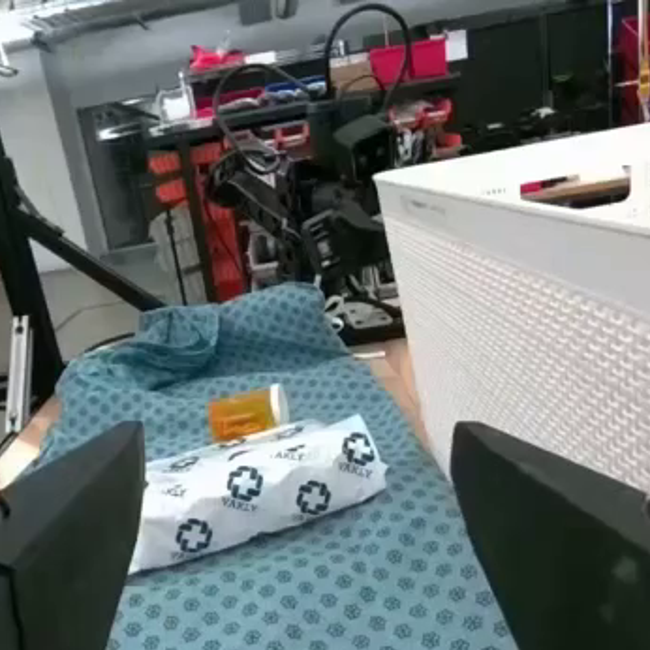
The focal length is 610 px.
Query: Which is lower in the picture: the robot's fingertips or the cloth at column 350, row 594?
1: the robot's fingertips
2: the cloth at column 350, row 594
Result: 2
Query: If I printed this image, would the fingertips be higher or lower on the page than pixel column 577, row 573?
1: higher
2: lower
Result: 1
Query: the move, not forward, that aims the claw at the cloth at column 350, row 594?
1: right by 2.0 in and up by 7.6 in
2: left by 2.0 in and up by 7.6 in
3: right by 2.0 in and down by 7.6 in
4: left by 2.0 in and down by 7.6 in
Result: 3
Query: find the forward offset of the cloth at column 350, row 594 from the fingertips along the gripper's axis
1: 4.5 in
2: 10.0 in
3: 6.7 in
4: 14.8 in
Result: 3
